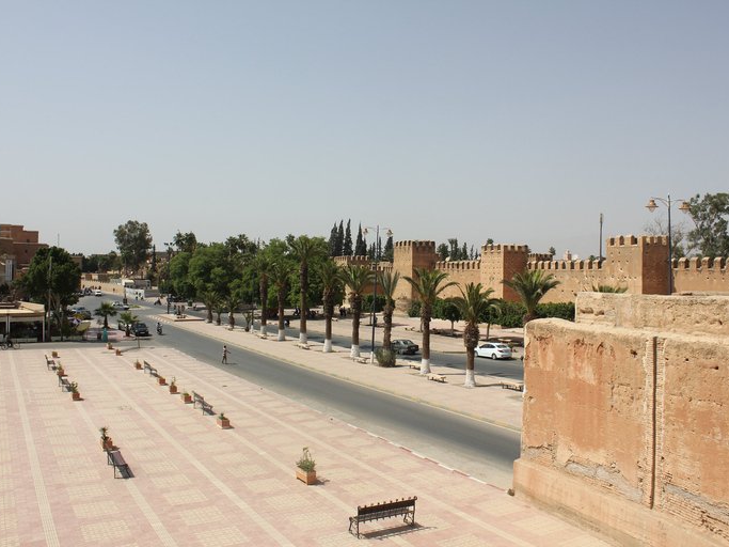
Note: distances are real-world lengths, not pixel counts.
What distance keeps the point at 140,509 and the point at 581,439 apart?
26.8ft

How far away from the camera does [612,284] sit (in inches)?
1530

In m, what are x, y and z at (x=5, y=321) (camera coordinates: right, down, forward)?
(-21.83, 2.89, 38.68)

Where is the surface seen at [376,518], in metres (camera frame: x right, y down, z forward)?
(0.20, 4.21, 10.97)

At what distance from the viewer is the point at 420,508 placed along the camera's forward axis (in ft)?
40.3

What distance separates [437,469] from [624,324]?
598 cm

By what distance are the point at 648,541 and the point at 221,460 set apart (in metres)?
9.44

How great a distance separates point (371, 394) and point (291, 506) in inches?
491

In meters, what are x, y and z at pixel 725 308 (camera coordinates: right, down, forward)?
(5.15, 0.50, 9.16)

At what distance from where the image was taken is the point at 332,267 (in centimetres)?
3758

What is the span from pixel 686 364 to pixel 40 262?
41783 mm

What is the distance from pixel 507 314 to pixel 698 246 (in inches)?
977

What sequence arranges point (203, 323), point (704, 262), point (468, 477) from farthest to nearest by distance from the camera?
1. point (203, 323)
2. point (704, 262)
3. point (468, 477)

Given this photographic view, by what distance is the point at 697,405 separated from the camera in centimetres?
897

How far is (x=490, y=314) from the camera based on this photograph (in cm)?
4347

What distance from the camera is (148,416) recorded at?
1976cm

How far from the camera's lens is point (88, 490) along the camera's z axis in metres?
13.0

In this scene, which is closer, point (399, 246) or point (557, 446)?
point (557, 446)

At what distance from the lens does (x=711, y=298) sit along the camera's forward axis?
938 centimetres

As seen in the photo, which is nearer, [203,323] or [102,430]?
[102,430]

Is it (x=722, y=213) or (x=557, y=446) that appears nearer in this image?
(x=557, y=446)

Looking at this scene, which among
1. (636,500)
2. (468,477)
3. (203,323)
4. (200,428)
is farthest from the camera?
(203,323)

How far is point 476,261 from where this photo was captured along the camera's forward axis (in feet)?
168
